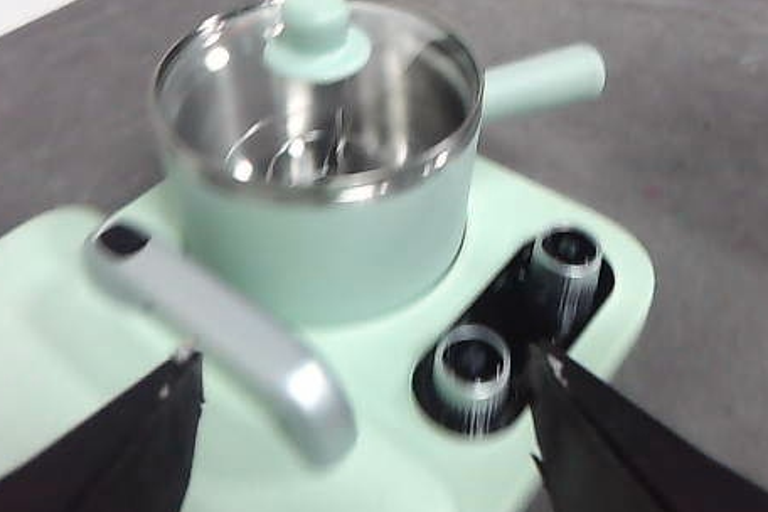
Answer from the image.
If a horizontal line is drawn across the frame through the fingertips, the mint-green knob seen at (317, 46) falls above it.
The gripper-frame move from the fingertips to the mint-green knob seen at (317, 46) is 0.023m left, 0.011m up and 0.233m forward.
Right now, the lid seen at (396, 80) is 0.309m from the gripper tips.
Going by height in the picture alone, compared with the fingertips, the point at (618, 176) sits higher.
